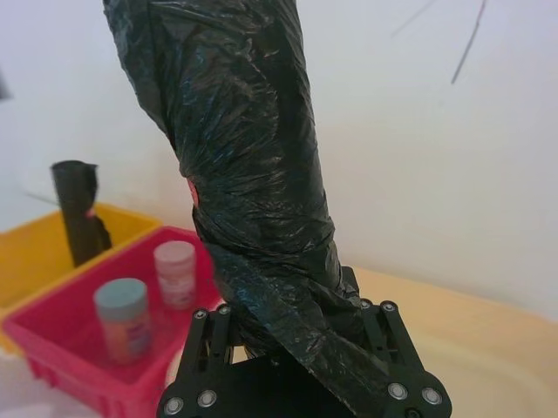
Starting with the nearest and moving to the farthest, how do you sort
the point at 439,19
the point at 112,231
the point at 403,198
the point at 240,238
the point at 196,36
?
the point at 196,36 < the point at 240,238 < the point at 439,19 < the point at 403,198 < the point at 112,231

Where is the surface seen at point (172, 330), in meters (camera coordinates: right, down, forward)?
(-0.132, 0.148, 0.416)

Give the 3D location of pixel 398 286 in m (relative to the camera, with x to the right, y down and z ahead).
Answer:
(0.142, 0.094, 0.414)

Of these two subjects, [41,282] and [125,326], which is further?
[41,282]

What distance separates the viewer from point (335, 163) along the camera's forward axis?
0.443 metres

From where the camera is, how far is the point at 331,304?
13.1 cm

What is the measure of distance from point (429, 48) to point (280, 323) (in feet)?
1.159

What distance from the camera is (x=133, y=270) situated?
463 mm

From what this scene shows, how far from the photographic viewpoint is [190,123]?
0.100 meters

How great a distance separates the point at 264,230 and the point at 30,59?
2.292ft

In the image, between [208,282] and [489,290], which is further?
[208,282]

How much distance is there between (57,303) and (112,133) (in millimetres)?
317

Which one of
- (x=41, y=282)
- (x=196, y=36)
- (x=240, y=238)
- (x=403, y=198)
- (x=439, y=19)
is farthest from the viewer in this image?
(x=41, y=282)

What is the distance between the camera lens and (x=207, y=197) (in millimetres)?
114

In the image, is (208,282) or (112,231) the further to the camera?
(112,231)

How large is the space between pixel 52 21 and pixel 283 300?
649 millimetres

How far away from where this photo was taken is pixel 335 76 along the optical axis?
40.4 centimetres

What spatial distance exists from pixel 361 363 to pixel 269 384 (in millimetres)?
29

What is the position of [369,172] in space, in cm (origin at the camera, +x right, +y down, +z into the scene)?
(11.1, -4.6, 43.0)

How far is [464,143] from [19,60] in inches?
28.82

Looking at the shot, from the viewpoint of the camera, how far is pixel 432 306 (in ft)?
1.328

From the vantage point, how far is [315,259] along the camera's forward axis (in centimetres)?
12.6

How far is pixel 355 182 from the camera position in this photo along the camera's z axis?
44.2 centimetres
